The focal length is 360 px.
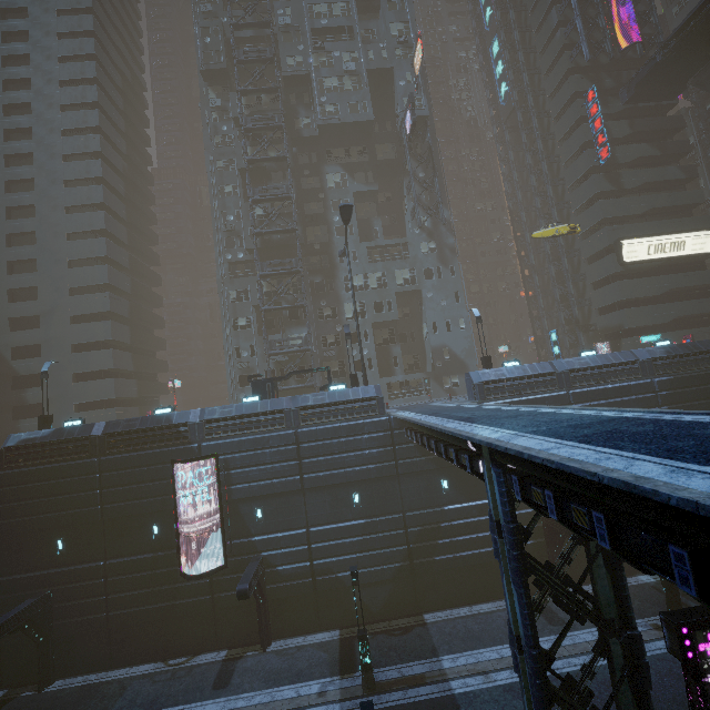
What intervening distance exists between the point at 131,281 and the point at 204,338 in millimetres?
28530

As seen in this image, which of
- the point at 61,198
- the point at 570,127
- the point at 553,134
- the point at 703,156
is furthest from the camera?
the point at 703,156

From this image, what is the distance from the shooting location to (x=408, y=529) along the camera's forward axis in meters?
22.0

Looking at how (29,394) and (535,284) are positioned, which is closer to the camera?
(29,394)

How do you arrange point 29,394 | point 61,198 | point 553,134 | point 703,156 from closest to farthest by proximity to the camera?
point 29,394 < point 61,198 < point 553,134 < point 703,156

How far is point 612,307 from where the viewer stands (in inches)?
1526

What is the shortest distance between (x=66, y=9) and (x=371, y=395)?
187 feet

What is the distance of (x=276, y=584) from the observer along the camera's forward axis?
21.2 metres

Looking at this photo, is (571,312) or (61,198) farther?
(571,312)

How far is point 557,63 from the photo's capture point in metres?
41.6

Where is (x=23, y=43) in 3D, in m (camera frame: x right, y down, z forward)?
(-37.14, -34.90, 39.81)

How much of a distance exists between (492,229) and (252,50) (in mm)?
46030

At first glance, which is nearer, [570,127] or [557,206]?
[570,127]

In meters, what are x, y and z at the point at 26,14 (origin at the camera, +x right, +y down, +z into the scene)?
(-37.90, -39.18, 40.91)

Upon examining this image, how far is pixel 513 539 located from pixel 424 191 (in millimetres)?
39043

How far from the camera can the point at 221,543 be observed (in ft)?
70.1

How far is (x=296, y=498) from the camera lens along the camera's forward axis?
22.0m

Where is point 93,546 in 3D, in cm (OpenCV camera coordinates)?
(-1554, 1138, 2111)

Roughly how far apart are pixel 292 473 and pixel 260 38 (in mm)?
49372

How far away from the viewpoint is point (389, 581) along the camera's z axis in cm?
2169

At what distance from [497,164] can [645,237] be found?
1553 inches

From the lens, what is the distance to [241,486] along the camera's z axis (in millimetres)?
21734

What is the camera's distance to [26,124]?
38688 millimetres
